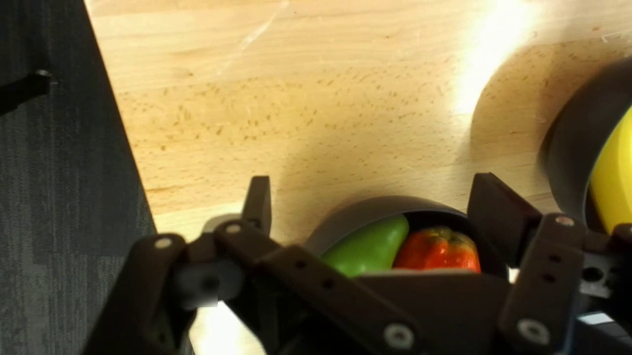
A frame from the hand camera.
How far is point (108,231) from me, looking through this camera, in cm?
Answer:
I'd say 102.2cm.
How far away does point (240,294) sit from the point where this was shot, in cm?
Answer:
It's 11.0cm away.
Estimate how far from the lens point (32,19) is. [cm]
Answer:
Looks like 81.3cm.
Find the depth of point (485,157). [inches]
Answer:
The camera is 11.2in from point (485,157).
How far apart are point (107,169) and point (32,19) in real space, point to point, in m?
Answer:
It's about 0.373m.
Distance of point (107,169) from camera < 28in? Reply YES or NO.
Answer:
NO
